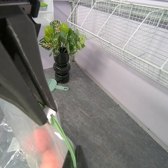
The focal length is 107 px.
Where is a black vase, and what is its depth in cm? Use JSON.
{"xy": [62, 67], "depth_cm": 60.0}
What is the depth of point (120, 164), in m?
0.373
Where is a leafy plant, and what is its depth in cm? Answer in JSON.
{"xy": [64, 37], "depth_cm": 47.2}
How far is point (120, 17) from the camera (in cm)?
43.8
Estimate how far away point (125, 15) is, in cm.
41.3
